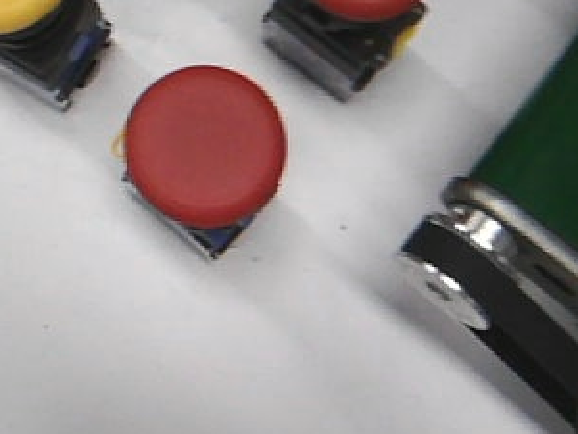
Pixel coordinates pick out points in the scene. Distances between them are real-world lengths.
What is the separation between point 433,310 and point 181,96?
11.3cm

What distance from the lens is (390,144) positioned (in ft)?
0.968

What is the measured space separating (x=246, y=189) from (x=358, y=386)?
93 mm

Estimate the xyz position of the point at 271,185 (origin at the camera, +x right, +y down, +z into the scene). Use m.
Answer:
(-0.004, -0.007, 0.218)

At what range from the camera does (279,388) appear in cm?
28.1

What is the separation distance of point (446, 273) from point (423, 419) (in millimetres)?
80

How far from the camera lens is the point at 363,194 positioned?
29.2cm

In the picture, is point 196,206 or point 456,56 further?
point 456,56

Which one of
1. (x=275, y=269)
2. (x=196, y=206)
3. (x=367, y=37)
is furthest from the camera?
(x=275, y=269)

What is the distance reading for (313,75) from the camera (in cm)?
29.0

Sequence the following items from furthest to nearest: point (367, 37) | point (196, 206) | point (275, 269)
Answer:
1. point (275, 269)
2. point (367, 37)
3. point (196, 206)

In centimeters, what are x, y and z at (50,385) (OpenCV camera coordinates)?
(-6.9, 4.9, 27.6)

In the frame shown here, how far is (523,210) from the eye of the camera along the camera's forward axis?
0.223 metres

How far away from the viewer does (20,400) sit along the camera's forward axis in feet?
0.903

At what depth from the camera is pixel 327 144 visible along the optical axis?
0.294 metres

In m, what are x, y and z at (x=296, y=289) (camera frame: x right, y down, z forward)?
(0.002, 0.022, 0.286)

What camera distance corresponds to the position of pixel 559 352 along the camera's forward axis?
0.226 m

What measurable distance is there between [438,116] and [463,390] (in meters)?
0.084

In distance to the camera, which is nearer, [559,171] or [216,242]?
[559,171]

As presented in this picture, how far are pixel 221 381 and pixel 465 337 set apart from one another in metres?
0.074

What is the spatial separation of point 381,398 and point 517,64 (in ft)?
0.373

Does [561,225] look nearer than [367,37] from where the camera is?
Yes

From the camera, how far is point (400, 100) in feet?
0.976
